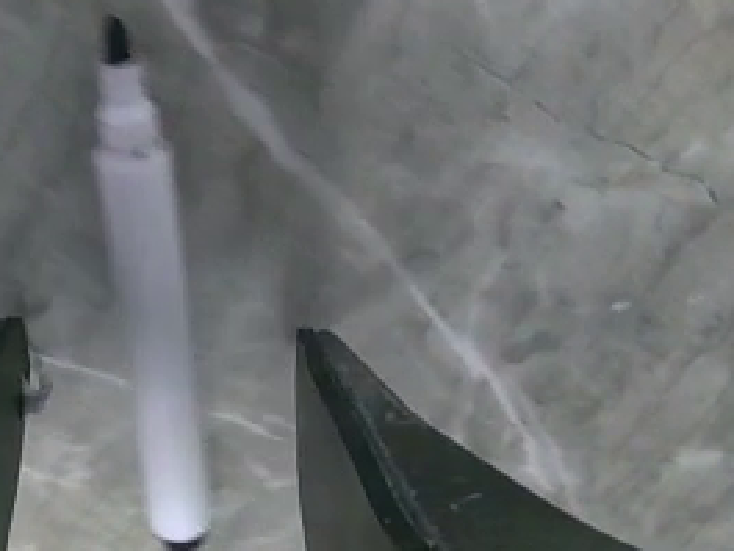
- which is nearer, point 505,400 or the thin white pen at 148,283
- the thin white pen at 148,283
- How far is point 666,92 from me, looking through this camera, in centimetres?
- 14.4 cm
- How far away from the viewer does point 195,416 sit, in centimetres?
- 15.7 cm
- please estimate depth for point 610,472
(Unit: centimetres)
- 18.6 cm
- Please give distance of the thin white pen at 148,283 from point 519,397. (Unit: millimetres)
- 64 mm
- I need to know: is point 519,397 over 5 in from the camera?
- yes
